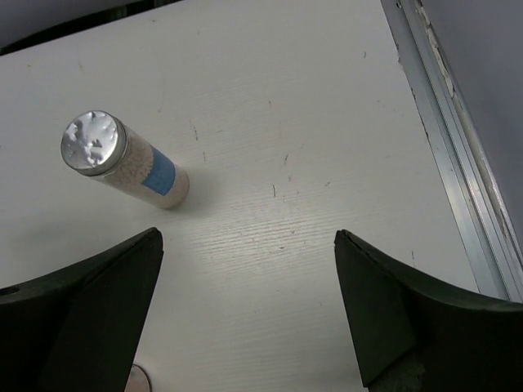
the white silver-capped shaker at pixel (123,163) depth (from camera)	11.2 inches
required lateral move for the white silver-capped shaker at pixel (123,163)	left
